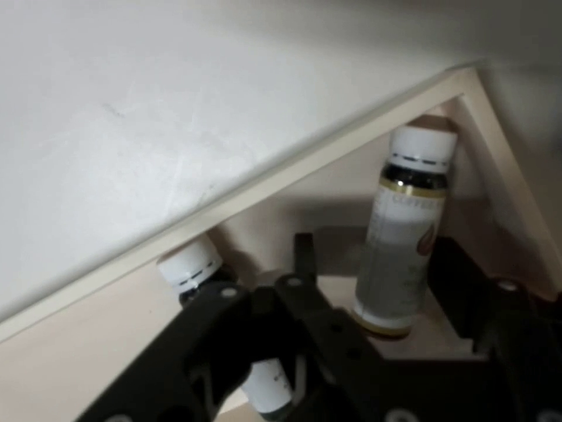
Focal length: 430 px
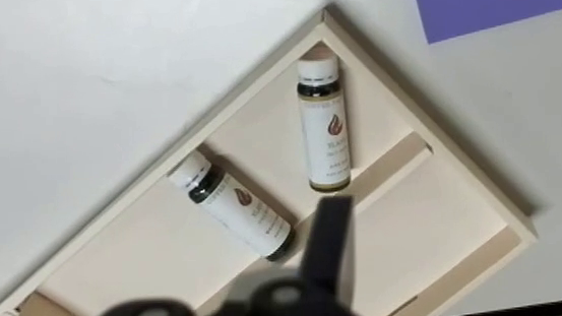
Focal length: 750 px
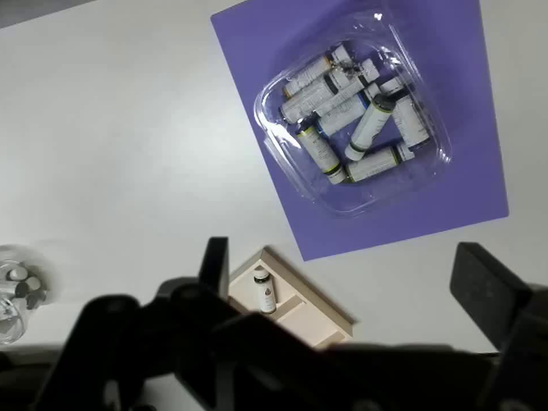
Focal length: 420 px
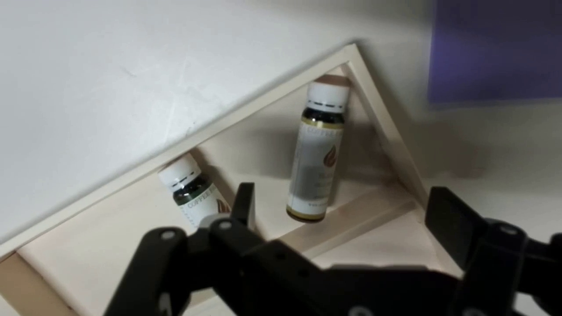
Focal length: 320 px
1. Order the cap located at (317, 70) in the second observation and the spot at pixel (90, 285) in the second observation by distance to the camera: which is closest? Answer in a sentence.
The cap located at (317, 70) in the second observation is in front.
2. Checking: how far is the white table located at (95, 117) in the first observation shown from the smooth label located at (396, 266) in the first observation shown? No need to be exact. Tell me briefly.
Looks like 12 cm.
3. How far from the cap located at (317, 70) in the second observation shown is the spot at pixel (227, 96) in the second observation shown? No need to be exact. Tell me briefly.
About 6 cm.
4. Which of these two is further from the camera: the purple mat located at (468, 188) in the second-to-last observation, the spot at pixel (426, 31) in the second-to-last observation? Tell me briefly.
The purple mat located at (468, 188) in the second-to-last observation.
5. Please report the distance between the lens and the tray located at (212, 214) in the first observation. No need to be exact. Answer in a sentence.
Its depth is about 15 cm.
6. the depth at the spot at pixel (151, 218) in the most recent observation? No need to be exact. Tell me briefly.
Looks like 21 cm.
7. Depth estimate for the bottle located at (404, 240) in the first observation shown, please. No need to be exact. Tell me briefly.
15 cm, roughly.
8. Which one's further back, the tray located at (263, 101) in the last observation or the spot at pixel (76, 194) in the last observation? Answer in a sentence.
I'd go with the spot at pixel (76, 194) in the last observation.
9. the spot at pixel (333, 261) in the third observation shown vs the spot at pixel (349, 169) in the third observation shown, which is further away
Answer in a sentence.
The spot at pixel (333, 261) in the third observation shown, it's more distant.
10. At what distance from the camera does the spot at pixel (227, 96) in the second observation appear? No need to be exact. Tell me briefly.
Roughly 42 cm from the viewpoint.
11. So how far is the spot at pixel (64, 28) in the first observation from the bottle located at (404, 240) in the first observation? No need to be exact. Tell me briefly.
About 14 cm, straight-line.
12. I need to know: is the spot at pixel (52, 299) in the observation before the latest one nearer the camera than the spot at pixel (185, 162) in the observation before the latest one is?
nope
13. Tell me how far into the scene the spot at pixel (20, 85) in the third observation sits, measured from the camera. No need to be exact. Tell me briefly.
About 52 cm from the camera.
